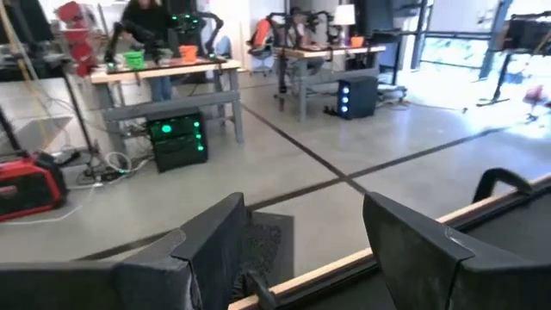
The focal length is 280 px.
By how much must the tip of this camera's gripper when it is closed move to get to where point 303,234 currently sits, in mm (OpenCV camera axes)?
(150, 476, 1685)

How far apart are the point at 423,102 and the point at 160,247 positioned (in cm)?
481.1

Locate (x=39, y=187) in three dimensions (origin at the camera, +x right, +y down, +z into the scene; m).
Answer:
(-1.819, 0.225, 2.096)

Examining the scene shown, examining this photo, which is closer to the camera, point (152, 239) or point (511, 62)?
point (152, 239)

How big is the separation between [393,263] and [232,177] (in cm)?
247.8

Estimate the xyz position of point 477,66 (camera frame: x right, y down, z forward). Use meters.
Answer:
(3.309, -1.512, 4.593)

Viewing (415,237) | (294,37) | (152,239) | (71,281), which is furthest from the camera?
(294,37)

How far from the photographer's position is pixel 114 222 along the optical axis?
2000 millimetres

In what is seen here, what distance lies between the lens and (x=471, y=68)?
15.253ft

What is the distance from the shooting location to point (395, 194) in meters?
2.15

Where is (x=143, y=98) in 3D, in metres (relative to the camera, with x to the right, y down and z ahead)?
(-1.352, -0.590, 2.776)

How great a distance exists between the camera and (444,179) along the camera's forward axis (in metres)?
2.31

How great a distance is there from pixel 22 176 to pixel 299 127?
107.72 inches

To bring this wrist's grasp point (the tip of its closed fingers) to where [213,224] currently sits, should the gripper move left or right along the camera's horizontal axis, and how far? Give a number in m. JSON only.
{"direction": "left", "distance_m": 0.028}

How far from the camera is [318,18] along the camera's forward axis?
3.66m

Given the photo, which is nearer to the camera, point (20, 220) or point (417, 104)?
point (20, 220)

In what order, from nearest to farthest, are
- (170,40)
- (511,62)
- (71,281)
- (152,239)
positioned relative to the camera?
(71,281) → (152,239) → (170,40) → (511,62)

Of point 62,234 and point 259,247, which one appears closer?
point 259,247

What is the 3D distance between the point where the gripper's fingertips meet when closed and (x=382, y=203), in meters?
0.03

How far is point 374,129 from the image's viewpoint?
11.341 ft

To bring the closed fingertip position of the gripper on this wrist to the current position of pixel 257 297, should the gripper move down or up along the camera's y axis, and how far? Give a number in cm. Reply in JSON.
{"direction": "down", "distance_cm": 17.3}

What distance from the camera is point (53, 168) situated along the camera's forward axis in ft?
7.19

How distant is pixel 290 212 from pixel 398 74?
428.1 cm

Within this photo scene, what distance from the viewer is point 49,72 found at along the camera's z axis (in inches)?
88.84

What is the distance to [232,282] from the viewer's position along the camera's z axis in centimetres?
9.1

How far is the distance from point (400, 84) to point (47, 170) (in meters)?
5.09

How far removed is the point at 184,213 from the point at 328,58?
253.5cm
